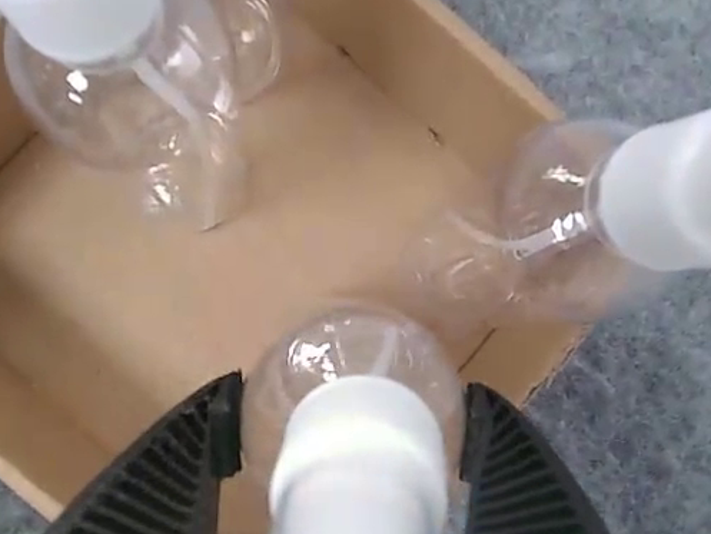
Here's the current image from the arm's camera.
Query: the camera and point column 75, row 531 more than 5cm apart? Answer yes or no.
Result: Yes
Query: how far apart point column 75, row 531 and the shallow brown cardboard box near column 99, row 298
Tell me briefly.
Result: Roughly 17.7cm.
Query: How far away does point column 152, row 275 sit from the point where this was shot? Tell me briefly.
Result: It's roughly 25.5cm from the lens.
